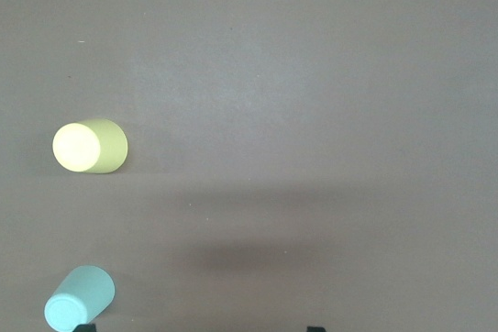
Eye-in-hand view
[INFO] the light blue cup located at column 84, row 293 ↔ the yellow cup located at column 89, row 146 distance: 20 cm
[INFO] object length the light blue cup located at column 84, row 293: 10 cm
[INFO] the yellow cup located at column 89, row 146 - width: 6 cm
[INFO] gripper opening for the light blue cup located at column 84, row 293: 6 cm
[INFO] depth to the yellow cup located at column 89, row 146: 41 cm
